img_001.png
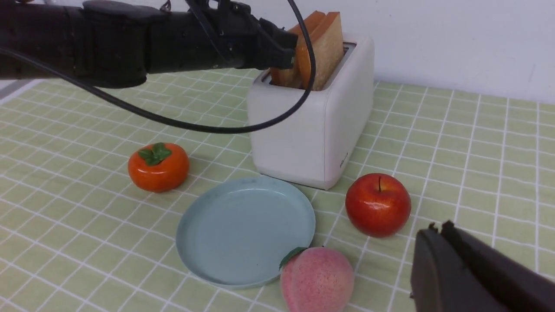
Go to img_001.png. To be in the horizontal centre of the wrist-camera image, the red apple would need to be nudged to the left.
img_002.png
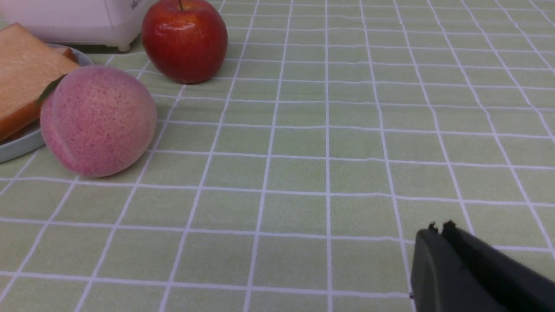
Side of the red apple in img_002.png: left.
